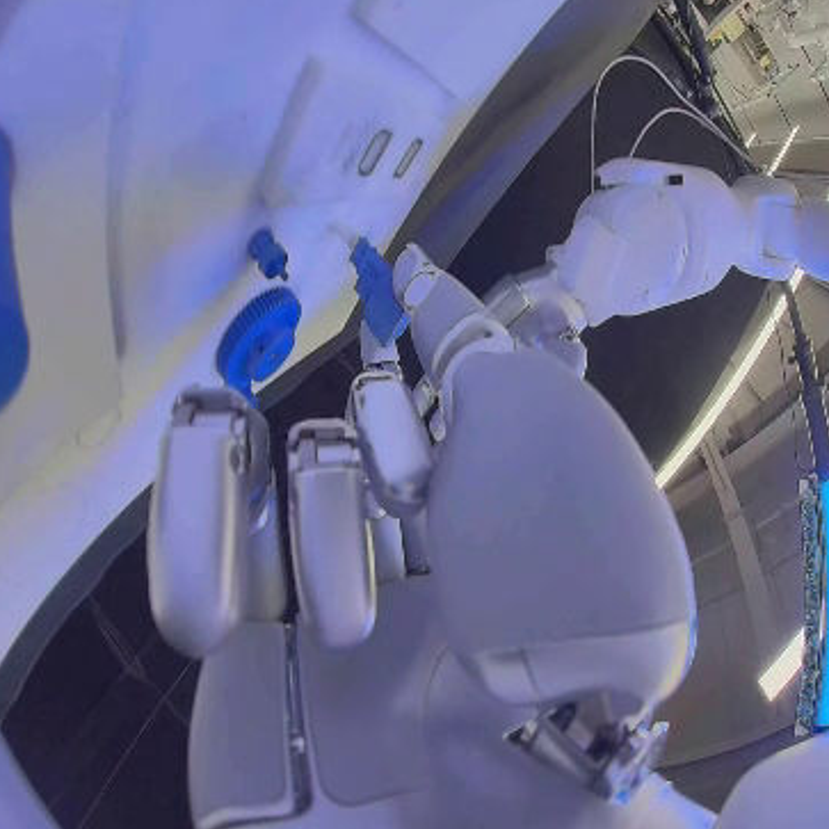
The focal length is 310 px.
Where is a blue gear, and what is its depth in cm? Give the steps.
Position in the image: (259, 339)
Endpoints: (223, 375), (297, 301)
Size in the image = √((297 − 223)² + (375 − 301)²) = 105 px
Actual size ≈ 5.7 cm
Distance = focal length × actual size / size in the image = 310 × 5.7 / 105 = 16.8 cm
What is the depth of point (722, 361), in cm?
101.2
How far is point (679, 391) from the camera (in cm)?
103.7
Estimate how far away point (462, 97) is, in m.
0.163
